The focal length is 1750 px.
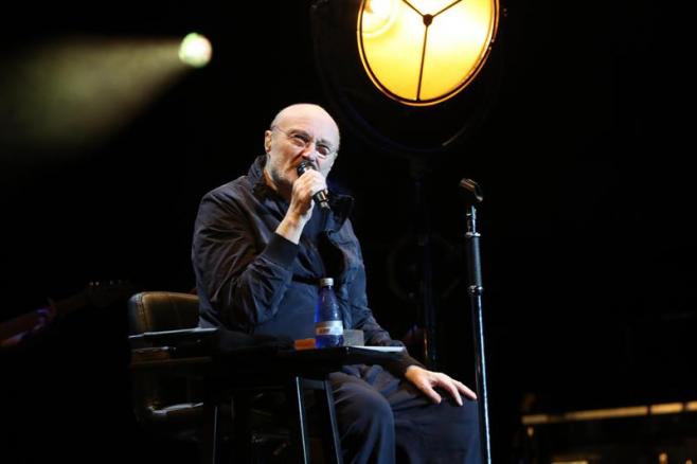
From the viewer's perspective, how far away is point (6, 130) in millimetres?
9148

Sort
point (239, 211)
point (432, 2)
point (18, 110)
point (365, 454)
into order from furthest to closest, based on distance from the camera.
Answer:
1. point (18, 110)
2. point (432, 2)
3. point (239, 211)
4. point (365, 454)

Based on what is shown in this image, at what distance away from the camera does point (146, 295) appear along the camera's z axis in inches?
210

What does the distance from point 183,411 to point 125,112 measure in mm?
4856

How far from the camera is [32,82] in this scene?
9195 mm

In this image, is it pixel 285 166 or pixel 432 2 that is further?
pixel 432 2

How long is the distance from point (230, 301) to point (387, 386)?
0.64m

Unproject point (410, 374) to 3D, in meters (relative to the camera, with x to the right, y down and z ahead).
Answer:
(0.18, 0.40, 4.95)

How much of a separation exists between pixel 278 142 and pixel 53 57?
13.5ft

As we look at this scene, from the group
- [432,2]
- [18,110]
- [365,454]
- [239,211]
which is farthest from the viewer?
[18,110]

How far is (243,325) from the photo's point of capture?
15.0ft

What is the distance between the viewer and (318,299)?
15.0 ft

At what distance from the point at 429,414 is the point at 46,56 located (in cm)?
495

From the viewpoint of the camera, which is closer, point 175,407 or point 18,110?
point 175,407

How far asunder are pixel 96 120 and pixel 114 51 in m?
0.39

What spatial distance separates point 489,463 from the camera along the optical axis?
445cm

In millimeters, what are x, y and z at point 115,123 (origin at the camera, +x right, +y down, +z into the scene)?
(-1278, -597, 9609)

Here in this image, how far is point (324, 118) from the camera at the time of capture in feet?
17.9

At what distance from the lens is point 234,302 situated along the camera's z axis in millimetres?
4531

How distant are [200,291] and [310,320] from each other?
0.32 meters

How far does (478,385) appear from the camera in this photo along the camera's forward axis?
15.3ft

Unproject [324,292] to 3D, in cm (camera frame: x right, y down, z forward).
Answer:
(-6, 16, 455)

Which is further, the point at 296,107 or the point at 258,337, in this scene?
the point at 296,107
